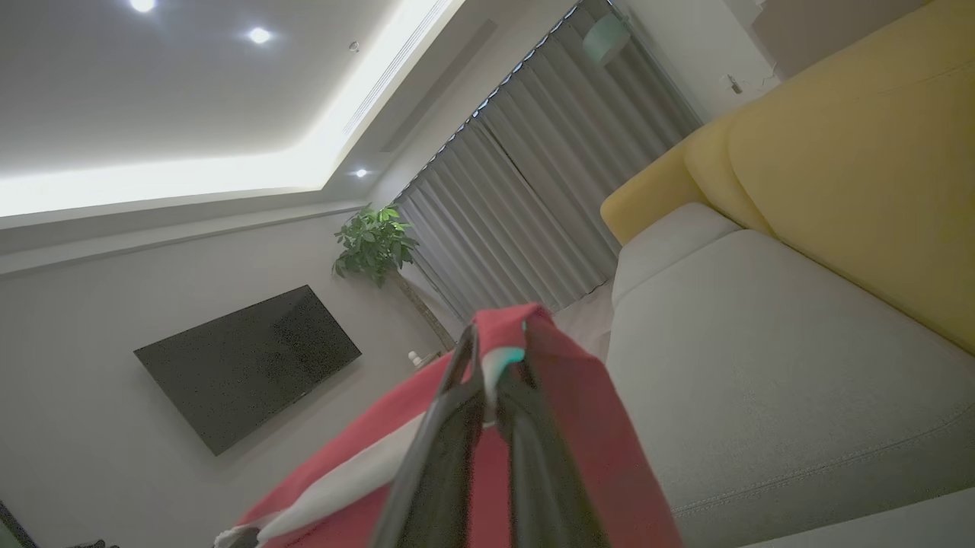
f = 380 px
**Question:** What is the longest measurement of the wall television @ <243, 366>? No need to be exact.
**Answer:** 1.2 m

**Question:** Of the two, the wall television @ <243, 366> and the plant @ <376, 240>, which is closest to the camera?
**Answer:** the wall television

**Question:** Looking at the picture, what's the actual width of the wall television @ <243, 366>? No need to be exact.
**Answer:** 0.7 m

